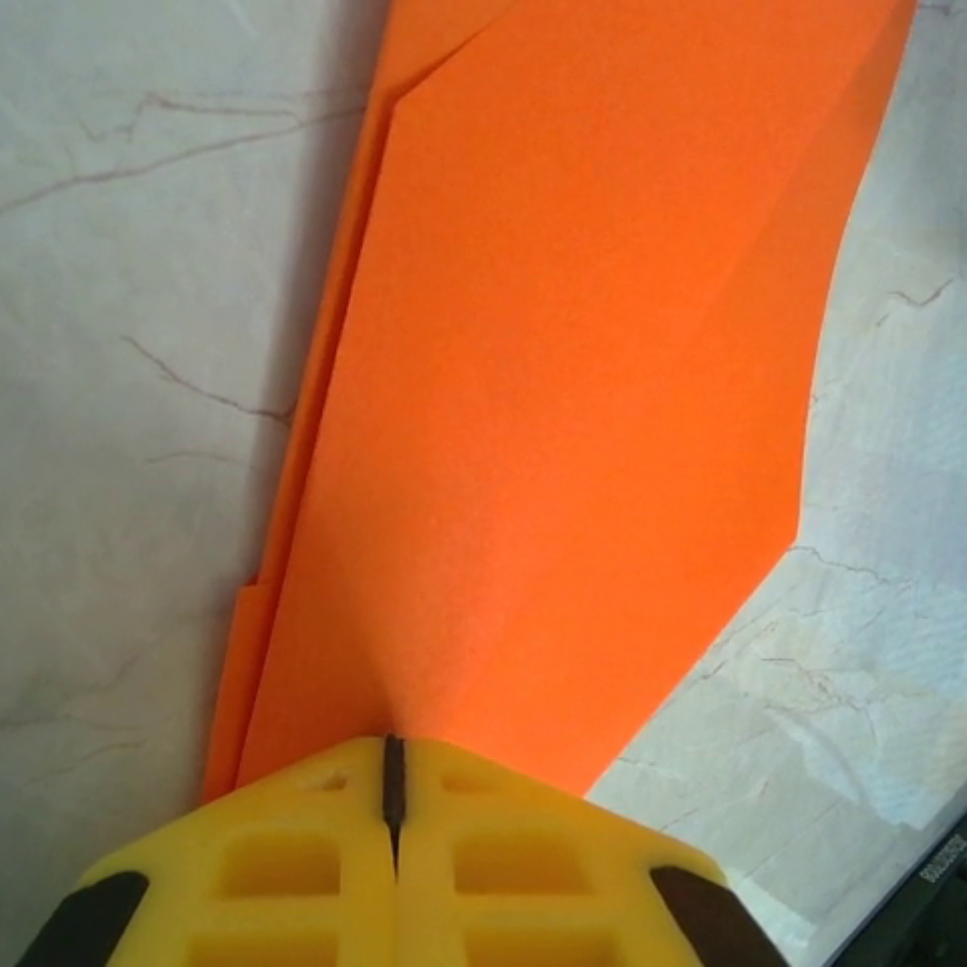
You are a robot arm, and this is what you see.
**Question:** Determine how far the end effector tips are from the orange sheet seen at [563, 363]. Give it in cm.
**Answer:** 5.3 centimetres

